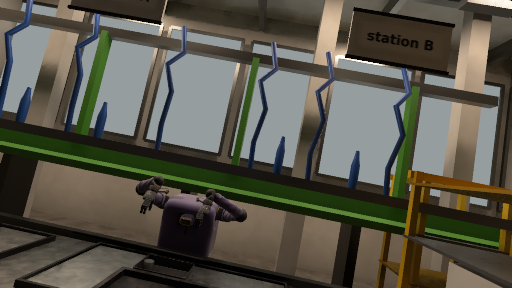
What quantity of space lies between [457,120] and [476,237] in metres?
1.554

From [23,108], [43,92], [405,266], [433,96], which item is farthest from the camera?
[43,92]

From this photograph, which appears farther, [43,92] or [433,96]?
[43,92]

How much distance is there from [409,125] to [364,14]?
1.441 meters

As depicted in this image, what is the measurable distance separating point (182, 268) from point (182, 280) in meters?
0.237

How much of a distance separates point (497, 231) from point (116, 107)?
6033 mm

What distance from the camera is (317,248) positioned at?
186.05 inches

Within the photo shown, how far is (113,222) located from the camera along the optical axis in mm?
4871

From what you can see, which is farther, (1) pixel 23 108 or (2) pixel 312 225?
(2) pixel 312 225

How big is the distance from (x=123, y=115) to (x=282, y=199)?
11.873 feet

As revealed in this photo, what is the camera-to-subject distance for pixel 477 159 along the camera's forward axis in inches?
184.93

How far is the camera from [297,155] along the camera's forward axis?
141.95 inches

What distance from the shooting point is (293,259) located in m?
3.471

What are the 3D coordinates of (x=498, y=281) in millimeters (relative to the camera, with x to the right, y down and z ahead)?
(1295, 734, 1398)

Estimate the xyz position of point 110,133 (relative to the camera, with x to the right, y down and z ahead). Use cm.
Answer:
(-272.1, -19.6, 489.7)

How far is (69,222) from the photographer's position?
4665mm

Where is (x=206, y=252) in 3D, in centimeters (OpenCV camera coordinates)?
(-38.4, 84.1, 203.0)

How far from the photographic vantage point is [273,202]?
8.818ft

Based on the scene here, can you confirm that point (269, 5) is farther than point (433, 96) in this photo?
Yes

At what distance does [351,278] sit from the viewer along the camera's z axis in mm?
2622

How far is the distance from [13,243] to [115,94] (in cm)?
396.6

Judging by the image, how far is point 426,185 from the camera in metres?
2.161

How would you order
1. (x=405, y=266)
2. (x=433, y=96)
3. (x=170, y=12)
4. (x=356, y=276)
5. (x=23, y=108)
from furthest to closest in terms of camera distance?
(x=170, y=12), (x=356, y=276), (x=433, y=96), (x=23, y=108), (x=405, y=266)
